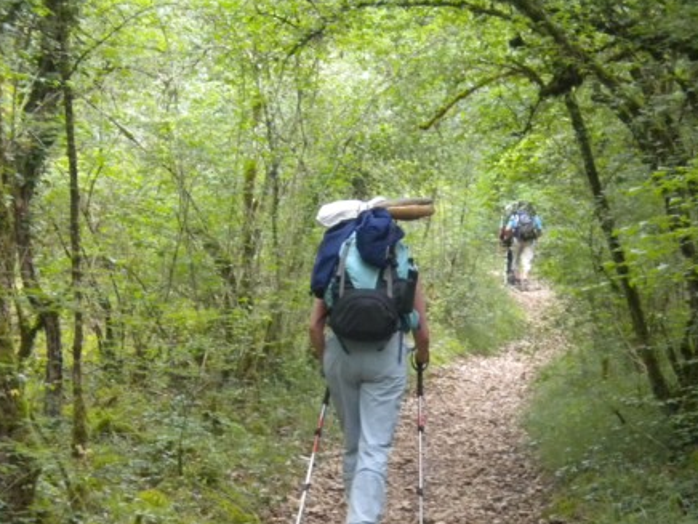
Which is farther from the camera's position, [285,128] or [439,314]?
[439,314]

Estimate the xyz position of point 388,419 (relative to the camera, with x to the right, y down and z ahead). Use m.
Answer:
(0.29, 1.15, 6.10)

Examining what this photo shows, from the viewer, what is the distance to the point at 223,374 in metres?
9.87

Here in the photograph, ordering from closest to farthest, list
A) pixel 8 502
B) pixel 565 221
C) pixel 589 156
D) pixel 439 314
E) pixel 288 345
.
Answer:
pixel 8 502 < pixel 589 156 < pixel 565 221 < pixel 288 345 < pixel 439 314

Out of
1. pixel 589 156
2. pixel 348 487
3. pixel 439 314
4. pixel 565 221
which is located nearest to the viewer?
pixel 348 487

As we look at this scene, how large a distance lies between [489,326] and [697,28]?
43.1ft

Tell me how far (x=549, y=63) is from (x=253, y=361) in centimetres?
483

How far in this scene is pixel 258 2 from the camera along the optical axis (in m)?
8.50

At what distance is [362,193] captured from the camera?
12.9 m

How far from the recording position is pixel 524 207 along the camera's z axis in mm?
15799

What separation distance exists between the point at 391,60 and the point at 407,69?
2.14 ft

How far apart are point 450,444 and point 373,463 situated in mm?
4300

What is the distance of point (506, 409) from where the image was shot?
12040 mm

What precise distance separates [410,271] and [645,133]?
2.29 metres

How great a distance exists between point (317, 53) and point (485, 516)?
5.07 m

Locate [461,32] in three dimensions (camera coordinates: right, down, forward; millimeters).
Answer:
(1289, -2624, 9791)

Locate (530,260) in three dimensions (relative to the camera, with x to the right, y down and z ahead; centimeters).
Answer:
(524, -3, 2445)

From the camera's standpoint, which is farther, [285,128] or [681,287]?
[285,128]

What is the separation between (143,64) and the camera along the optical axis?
32.7ft

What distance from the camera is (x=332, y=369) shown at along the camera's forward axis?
246 inches

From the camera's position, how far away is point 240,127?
31.3ft

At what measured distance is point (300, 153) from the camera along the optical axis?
35.3 ft

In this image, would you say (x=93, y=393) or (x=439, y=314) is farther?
(x=439, y=314)
